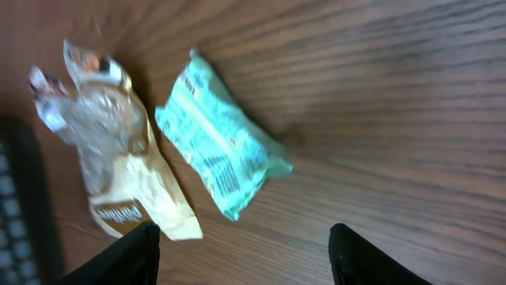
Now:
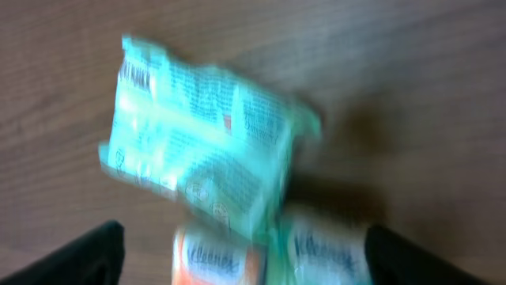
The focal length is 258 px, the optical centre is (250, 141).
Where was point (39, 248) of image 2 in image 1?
[350, 158]
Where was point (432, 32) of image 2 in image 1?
out of view
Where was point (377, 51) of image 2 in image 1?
out of view
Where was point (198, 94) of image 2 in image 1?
moved
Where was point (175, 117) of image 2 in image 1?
moved
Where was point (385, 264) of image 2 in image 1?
on the gripper
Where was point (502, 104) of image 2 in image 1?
out of view
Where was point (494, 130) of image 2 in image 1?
out of view
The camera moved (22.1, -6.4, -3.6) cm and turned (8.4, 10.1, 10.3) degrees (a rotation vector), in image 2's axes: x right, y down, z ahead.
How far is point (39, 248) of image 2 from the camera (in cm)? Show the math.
Same point in image 1: (350, 158)
Lens distortion: small
Corrected for the turn = (350, 158) rotated by (-8.4, -10.1, -10.3) degrees = (306, 181)
Parallax in x = 306 - 39 = 267 px
Pixels from centre = 306 - 250 = 56 px
Depth = (focal length × move right - pixels from centre × move ahead) / parallax = (258 × 22.1 - 56 × (-3.6)) / 267 = (5701.8 - (-201.6)) / 267 = 5903.4 / 267 = 22.1 cm
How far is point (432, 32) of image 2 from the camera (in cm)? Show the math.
Same point in image 1: out of view, so can't triangulate
Depth by eye ≈ 11.4 cm
